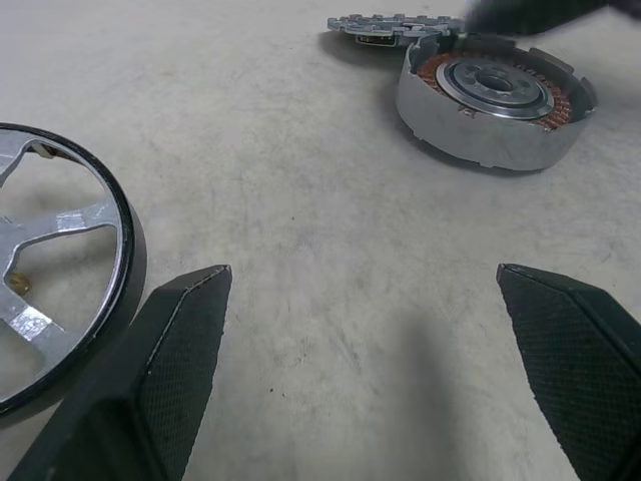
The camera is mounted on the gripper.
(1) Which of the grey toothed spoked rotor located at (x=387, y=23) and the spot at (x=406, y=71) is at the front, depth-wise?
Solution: the spot at (x=406, y=71)
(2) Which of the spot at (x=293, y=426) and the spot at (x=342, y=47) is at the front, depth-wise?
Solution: the spot at (x=293, y=426)
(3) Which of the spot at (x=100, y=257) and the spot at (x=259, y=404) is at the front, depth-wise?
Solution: the spot at (x=259, y=404)
